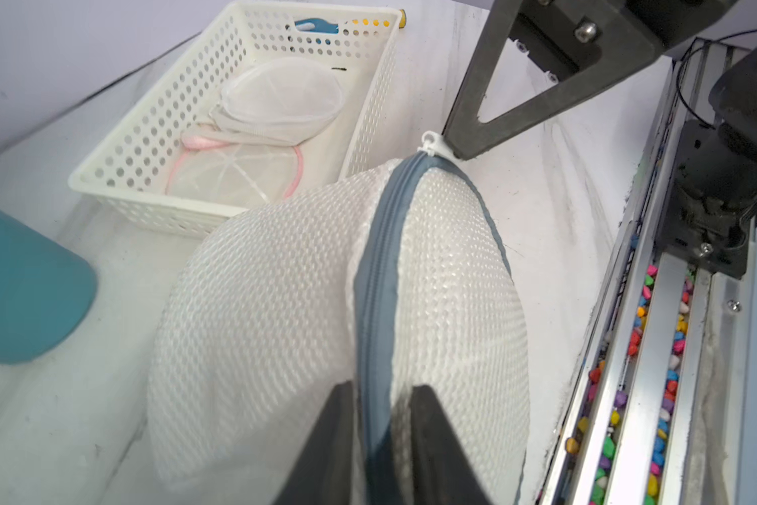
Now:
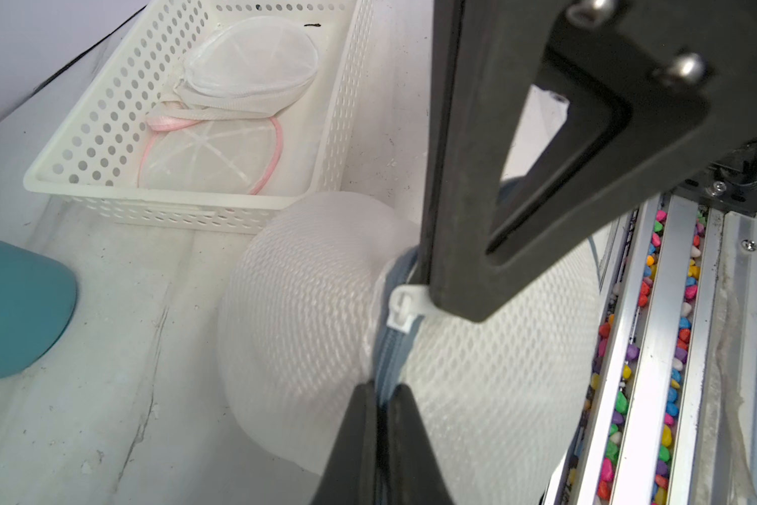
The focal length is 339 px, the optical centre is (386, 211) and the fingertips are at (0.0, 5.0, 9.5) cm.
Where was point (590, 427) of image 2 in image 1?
[578, 470]
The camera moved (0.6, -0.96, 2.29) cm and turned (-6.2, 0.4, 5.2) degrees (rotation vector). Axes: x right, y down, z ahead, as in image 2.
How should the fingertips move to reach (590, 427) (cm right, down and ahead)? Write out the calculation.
Match in image 1: (578, 470)
Lens distortion: small, but non-square pixels can throw off triangulation
Depth ≈ 24.4 cm
Right of the camera ≈ 14.8 cm
Down from the camera ≈ 14.6 cm
From the fingertips = (right, down, depth) - fingertips = (14.8, 14.6, 24.4) - (0.0, 5.0, 9.5) = (14.8, 9.6, 14.9) cm
Between the fingers? no
